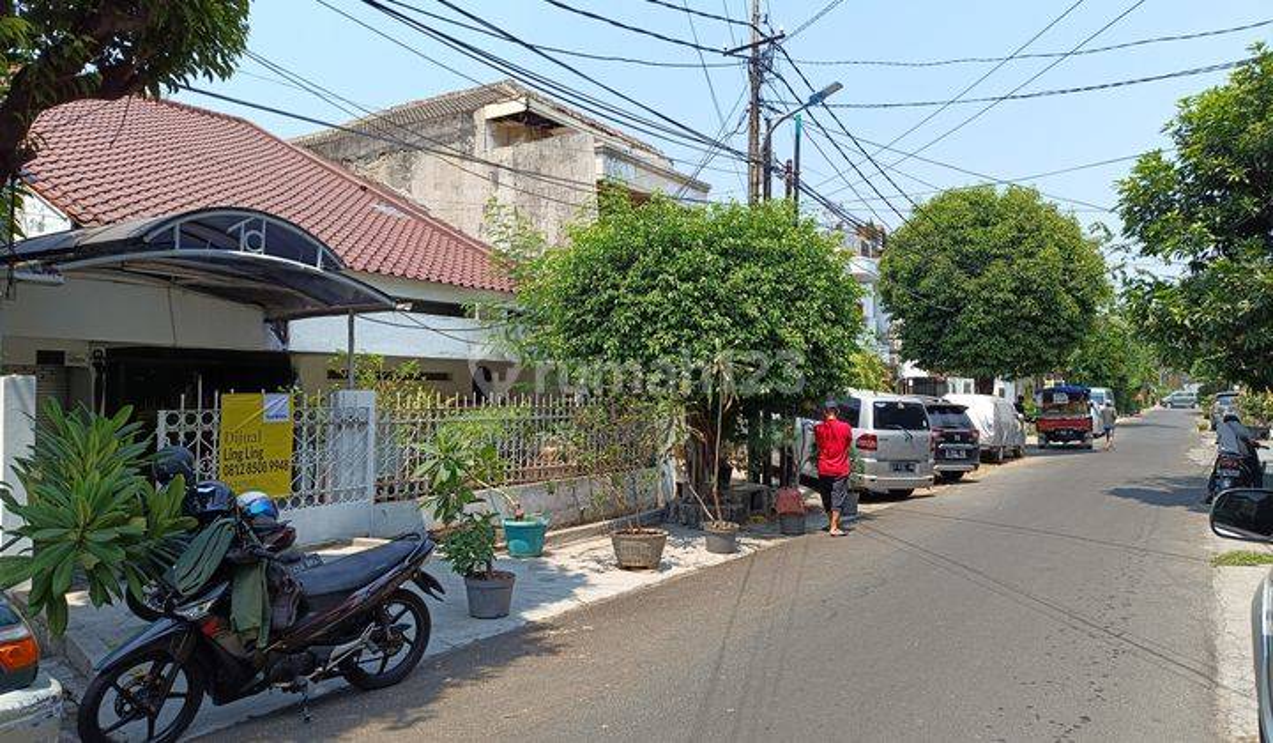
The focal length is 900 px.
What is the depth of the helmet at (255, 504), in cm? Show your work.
Edges: (237, 503), (276, 504)
Real size ≈ 21.6 cm
Size in pixels = √((276 − 237)² + (504 − 503)²) = 39 px
Depth = focal length × real size / size in pixels = 900 × 21.6 / 39 = 498.5 cm
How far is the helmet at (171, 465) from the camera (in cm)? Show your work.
Edges: (151, 465), (195, 465)
Real size ≈ 25.1 cm
Size in pixels = 195 − 151 = 44 px
Depth = focal length × real size / size in pixels = 900 × 25.1 / 44 = 513.4 cm
